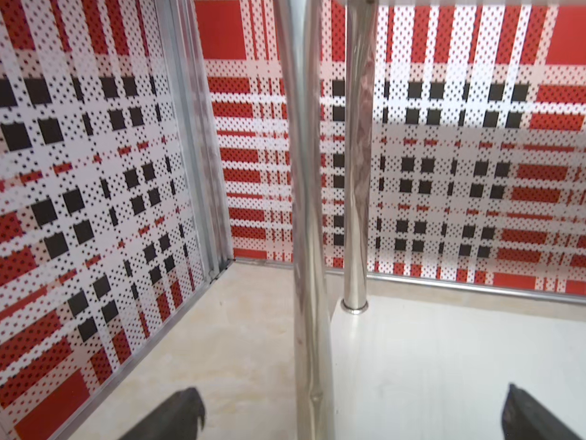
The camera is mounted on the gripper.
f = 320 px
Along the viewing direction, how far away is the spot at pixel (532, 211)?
44 cm
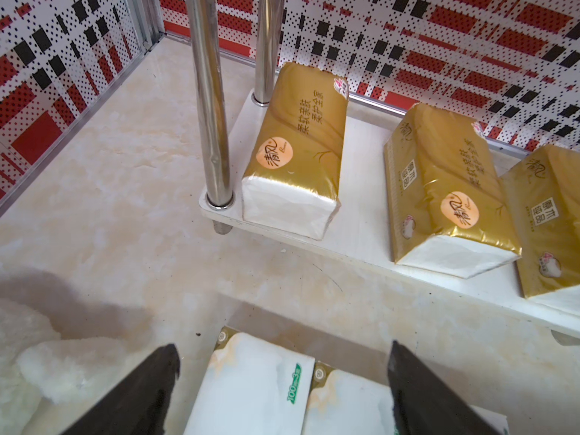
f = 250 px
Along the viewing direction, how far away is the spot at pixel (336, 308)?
31 cm
